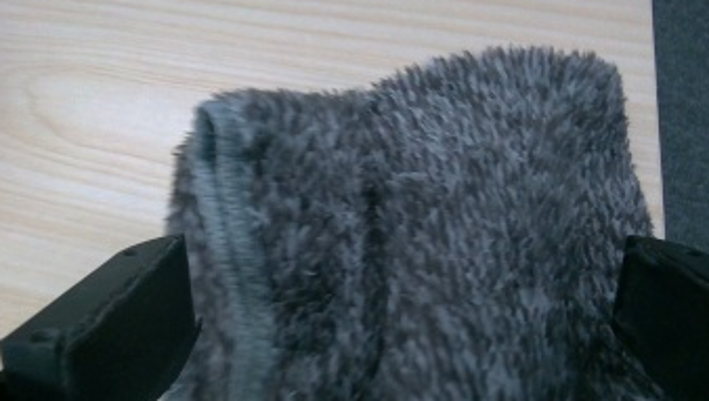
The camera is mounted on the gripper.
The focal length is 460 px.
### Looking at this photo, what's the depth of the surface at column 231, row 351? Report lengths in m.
0.090 metres.

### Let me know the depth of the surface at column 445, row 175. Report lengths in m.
0.102 metres.

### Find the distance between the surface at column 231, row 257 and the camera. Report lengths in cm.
9.3 centimetres.

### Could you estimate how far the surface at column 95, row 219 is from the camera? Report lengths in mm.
142 millimetres.

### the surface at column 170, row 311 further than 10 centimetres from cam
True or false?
False.

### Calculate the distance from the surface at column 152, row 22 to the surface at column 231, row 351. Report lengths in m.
0.143 metres.

